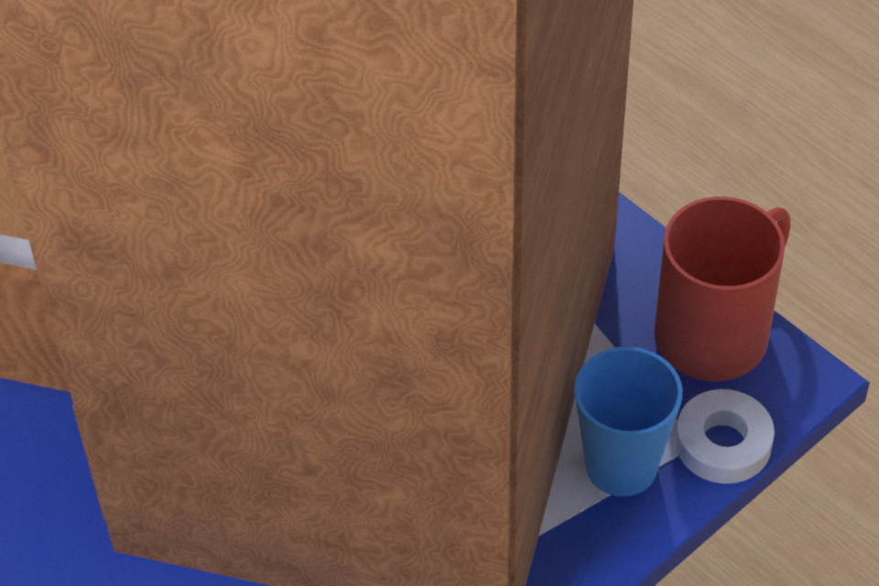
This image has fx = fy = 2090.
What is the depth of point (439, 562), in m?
1.38
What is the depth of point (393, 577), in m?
1.41
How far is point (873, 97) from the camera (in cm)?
255.4
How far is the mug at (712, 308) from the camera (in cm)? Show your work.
Physical span ≈ 13.8 cm
Edge pixels: (699, 378), (733, 198)
Apparent span = √((733 − 699)² + (378 − 198)²) = 183 px
Distance = focal length × physical span ÷ apparent span = 2090 × 13.8 ÷ 183 = 157.6 cm
